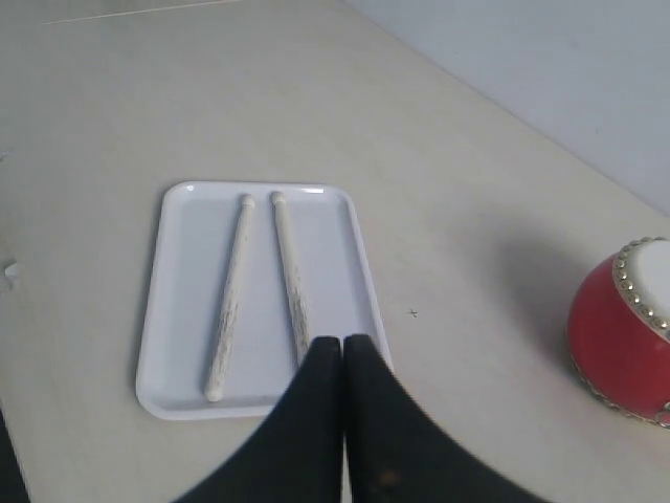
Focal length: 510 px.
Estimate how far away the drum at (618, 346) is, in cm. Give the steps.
True size ≈ 12.4 cm
Edges: (618, 252), (618, 409)
Size in pixels = 409 − 252 = 157 px
Depth = focal length × true size ÷ size in pixels = 510 × 12.4 ÷ 157 = 40.3 cm
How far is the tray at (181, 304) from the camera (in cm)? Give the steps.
True size ≈ 19.6 cm
Edges: (148, 300), (376, 300)
Size in pixels = 376 − 148 = 228 px
Depth = focal length × true size ÷ size in pixels = 510 × 19.6 ÷ 228 = 43.8 cm
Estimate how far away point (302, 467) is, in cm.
6.8
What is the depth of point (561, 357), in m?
0.458
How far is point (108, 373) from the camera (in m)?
0.388
